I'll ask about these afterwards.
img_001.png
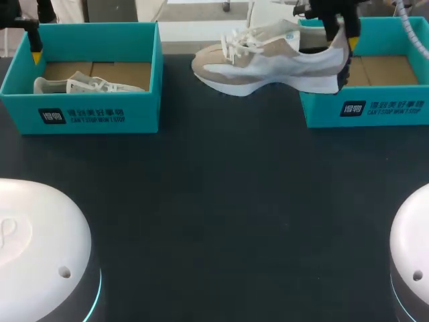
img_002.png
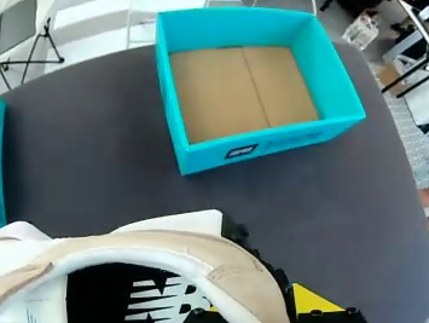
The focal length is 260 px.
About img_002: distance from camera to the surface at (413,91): 173 centimetres
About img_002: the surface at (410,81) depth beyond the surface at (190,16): 121 centimetres
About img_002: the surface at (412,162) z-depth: 166 centimetres
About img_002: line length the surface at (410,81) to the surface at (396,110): 31 centimetres
